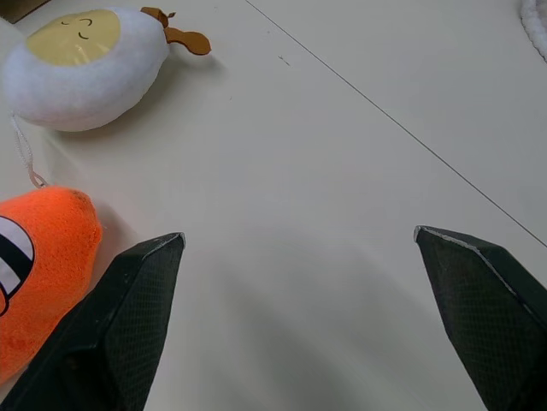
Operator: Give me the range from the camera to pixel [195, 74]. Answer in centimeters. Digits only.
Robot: 26.2
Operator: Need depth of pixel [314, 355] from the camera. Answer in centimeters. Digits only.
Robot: 16.4
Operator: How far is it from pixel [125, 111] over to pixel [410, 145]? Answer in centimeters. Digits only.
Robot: 20.6
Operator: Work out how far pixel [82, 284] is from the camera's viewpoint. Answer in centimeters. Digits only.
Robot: 16.4
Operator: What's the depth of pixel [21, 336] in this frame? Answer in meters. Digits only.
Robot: 0.146
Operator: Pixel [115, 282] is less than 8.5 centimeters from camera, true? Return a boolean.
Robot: true
